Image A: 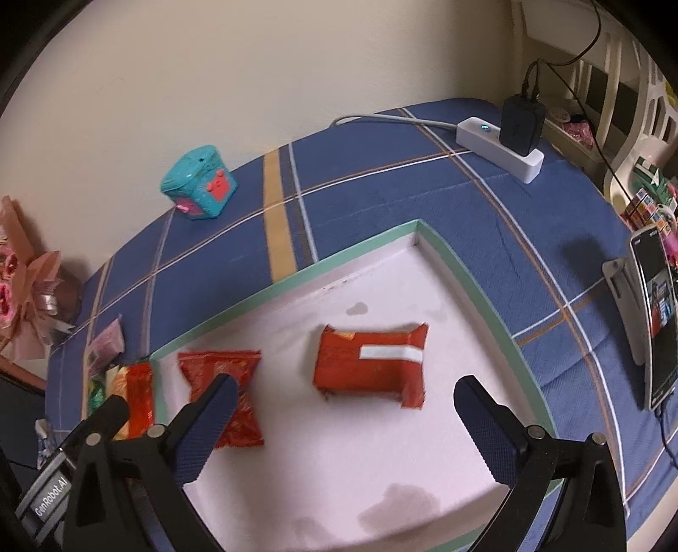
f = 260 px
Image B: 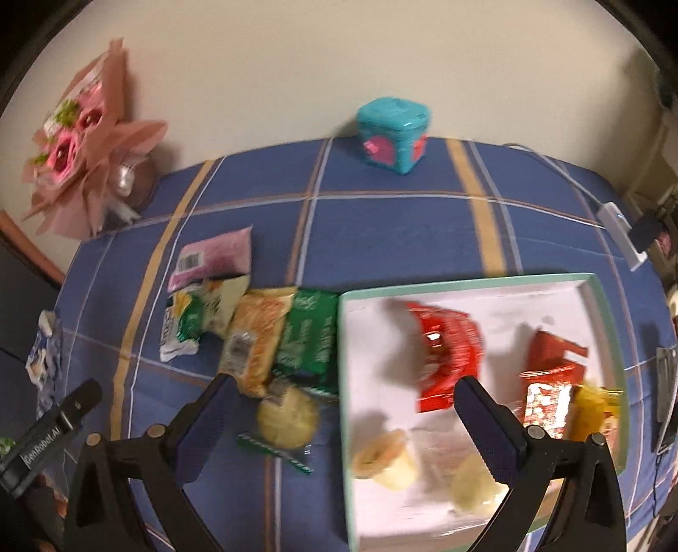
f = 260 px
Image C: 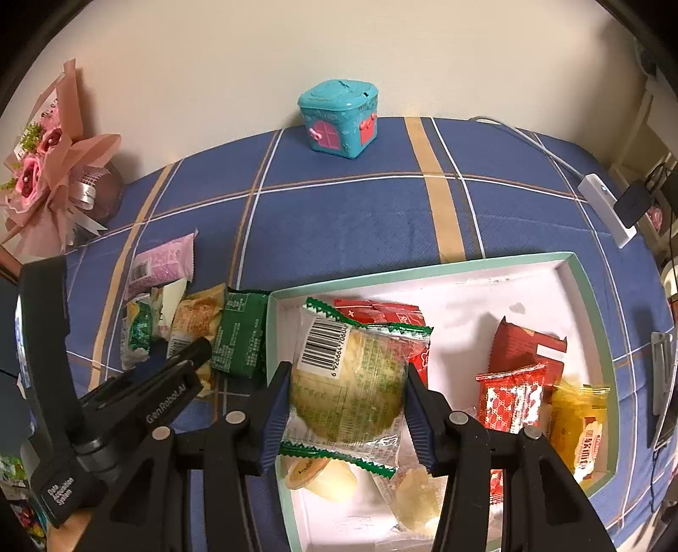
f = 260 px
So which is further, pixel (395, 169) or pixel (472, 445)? Pixel (395, 169)
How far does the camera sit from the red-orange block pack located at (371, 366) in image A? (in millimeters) 163 mm
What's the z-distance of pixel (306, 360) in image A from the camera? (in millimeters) 202 mm
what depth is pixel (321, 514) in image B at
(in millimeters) 163 mm
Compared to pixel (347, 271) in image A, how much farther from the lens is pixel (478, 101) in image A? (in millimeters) 112 mm
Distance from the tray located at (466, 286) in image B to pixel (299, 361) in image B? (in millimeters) 155 mm
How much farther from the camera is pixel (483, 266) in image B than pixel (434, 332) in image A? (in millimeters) 55 mm
